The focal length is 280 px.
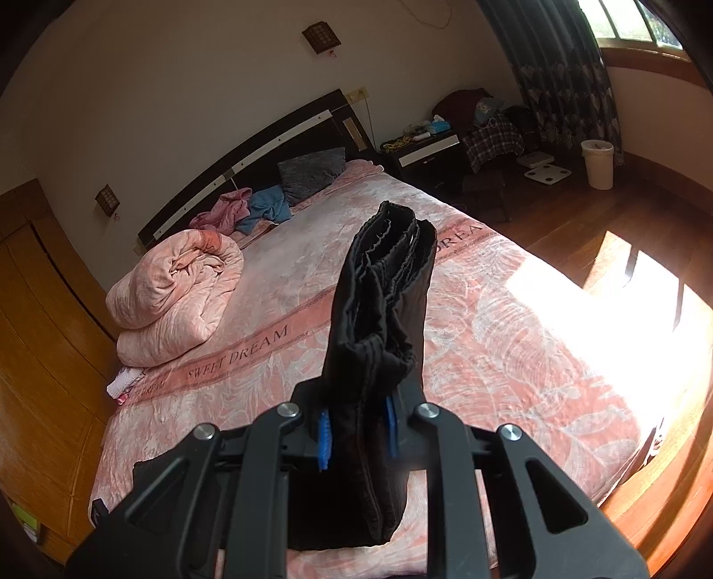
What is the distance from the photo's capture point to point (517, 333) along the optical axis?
1.214ft

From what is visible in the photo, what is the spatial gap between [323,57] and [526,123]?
68.22 inches

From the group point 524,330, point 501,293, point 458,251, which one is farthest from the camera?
point 458,251

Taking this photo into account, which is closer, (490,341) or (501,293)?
(490,341)

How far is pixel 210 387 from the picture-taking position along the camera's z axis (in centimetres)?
63.9

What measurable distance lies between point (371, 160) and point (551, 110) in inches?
63.55

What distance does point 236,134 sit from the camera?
5.306ft

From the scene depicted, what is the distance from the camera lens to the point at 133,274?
0.83m

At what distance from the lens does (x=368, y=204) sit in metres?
1.07

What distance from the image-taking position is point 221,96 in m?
1.44

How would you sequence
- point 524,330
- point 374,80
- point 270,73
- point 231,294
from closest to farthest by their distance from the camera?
point 524,330, point 231,294, point 270,73, point 374,80

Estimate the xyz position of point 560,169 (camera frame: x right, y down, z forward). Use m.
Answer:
(1.509, -0.914, 1.459)

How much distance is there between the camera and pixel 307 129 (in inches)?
65.79

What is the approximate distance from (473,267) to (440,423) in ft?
1.71

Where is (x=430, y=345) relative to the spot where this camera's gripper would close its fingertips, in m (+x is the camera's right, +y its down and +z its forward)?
(0.120, 0.052, 0.307)

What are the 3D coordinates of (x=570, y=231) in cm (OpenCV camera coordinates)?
(107.9, -30.7, 105.1)

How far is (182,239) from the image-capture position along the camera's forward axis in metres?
0.90

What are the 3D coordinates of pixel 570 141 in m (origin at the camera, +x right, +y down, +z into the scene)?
(1.702, -1.203, 1.434)

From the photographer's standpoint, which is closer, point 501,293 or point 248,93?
point 501,293

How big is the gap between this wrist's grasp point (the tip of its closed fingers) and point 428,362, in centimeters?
31.3

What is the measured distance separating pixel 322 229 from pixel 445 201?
42.77 inches

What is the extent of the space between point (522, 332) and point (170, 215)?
2.35 m

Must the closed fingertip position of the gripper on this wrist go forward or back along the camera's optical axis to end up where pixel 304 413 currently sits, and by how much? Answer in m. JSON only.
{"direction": "back", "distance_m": 0.048}

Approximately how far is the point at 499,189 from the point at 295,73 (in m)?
1.60

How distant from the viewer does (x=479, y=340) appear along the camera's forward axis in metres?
0.40

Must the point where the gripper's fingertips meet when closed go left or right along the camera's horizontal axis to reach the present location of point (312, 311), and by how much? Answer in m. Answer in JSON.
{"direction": "left", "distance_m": 0.114}

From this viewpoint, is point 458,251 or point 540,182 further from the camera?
point 540,182
